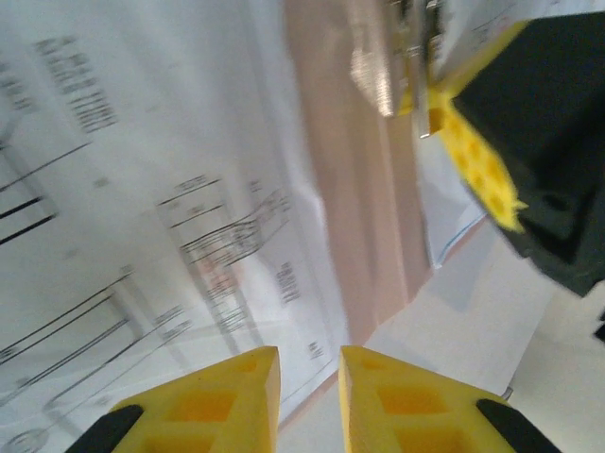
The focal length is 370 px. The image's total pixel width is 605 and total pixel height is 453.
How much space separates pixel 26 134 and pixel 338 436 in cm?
21.6

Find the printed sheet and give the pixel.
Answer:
[143, 189]

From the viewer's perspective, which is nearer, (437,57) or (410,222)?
(437,57)

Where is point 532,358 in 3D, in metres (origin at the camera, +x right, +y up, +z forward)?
(0.373, -0.215, 0.598)

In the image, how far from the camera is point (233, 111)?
0.096m

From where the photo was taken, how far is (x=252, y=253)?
4.65 inches

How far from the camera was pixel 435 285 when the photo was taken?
22.5 centimetres

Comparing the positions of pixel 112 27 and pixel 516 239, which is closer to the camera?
pixel 112 27

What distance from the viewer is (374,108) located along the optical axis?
13.0 centimetres

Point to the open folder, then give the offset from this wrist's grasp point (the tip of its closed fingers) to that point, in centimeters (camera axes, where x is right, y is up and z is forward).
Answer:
(345, 217), offset (1.5, 3.8, 4.9)

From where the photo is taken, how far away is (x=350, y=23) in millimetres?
109

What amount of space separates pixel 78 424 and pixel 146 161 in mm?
74

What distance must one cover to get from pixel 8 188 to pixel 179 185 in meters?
0.034

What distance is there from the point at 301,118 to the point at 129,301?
70mm

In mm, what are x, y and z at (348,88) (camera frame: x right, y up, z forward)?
(15, 44, 119)

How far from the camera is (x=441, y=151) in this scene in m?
0.171

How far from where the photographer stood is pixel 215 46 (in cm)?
8.6

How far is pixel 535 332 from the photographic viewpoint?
59.4cm

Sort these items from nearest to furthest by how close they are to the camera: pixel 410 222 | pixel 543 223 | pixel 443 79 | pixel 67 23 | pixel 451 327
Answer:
pixel 67 23, pixel 543 223, pixel 443 79, pixel 410 222, pixel 451 327
